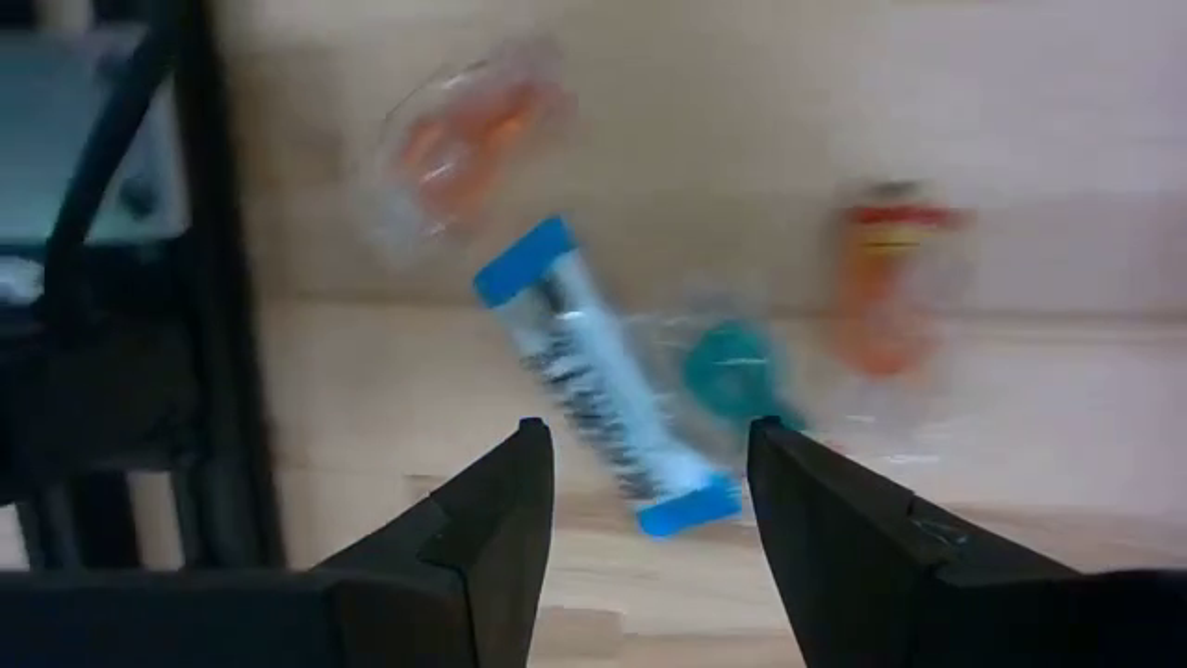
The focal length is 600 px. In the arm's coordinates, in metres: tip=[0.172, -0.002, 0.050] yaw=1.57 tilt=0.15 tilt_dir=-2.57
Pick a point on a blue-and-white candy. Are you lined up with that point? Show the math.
Blue-and-white candy: pixel (594, 386)
Where the gripper would land: (653, 359)
Error right in the image ≈ -0.015 m
Error up in the image ≈ -0.005 m
Image right, in the arm's axes = (cos(yaw), sin(yaw)) = (cos(1.57), sin(1.57)) = (0.001, 1.000)
Image up, in the arm's axes = (-sin(yaw), cos(yaw)) = (-1.000, 0.001)
Move = error right · image right + error up · image up = -0.015 · (0.001, 1.000) + (-0.005) · (-1.000, 0.001) = (0.005, -0.015) m
Goal = tip + move = (0.172, -0.002) + (0.005, -0.015) = (0.177, -0.017) m
Length of the move = √(0.005² + (-0.015)²) = 0.016 m
Lined up (within 0.02 m)? 0.016 < 0.02, so yes
